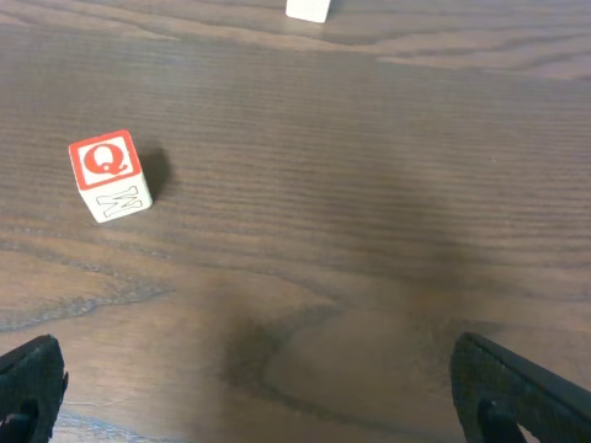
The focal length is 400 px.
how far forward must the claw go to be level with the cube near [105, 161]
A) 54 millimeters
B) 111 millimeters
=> B)
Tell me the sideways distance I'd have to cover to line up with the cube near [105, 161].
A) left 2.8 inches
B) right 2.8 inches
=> A)
